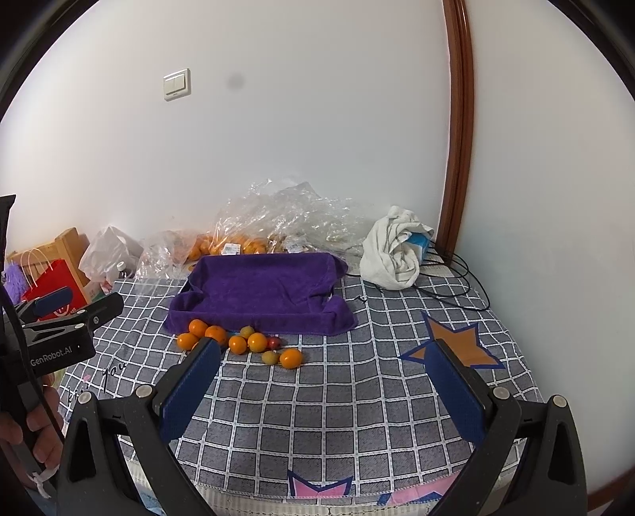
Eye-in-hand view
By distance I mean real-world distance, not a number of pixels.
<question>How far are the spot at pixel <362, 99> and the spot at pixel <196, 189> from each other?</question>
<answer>Around 54.4 centimeters</answer>
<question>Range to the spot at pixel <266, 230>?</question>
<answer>Around 66.8 centimeters</answer>
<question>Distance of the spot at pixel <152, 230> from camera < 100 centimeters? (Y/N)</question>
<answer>Y</answer>
